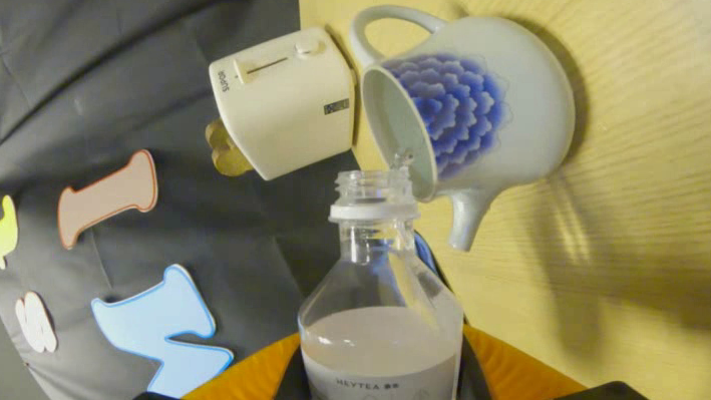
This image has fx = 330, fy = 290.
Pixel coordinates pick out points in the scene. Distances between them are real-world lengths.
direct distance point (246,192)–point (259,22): 37.1 centimetres.
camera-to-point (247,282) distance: 52.0 centimetres.
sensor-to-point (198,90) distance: 59.3 centimetres.
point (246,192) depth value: 55.6 centimetres.
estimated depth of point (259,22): 50.4 centimetres.
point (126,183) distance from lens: 55.2 centimetres.
